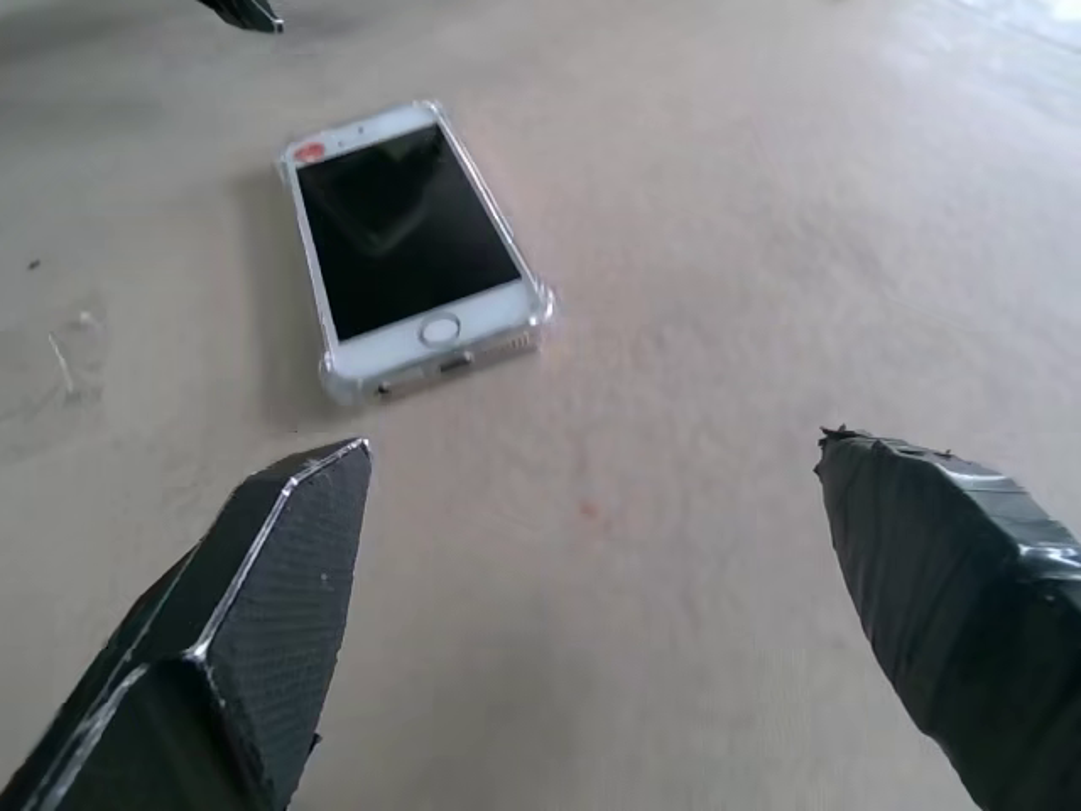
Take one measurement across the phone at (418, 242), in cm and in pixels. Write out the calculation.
True span ≈ 6.0 cm
Edge pixels: (311, 279), (502, 215)
Apparent span = √((502 − 311)² + (279 − 215)²) = 201 px
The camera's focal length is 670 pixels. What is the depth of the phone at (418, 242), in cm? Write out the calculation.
Distance from the camera = focal length × true span / apparent span = 670 × 6.0 / 201 = 20.0 cm
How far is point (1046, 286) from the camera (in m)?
0.167
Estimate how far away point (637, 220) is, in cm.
20.2
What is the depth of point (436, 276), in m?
0.191
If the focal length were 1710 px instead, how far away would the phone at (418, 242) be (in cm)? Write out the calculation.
Distance from the camera = focal length × true span / apparent span = 1710 × 6.0 / 201 = 51.0 cm
